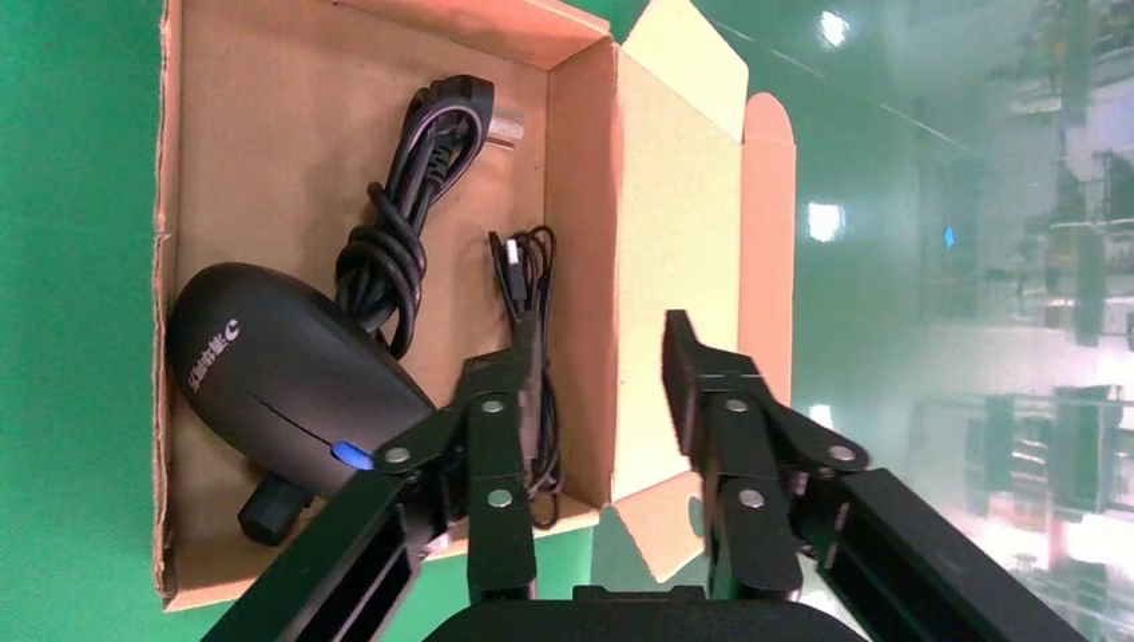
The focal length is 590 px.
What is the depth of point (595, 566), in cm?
33.9
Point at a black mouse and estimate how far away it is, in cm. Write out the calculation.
Position in the image: (273, 381)
Endpoints: (227, 443), (340, 312)
Size in the image = √((340 - 227)² + (443 - 312)²) = 173 px
Real size ≈ 5.7 cm
Depth = focal length · real size / size in the image = 590 · 5.7 / 173 = 19.4 cm
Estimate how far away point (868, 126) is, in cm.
54.2
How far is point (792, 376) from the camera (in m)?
0.467
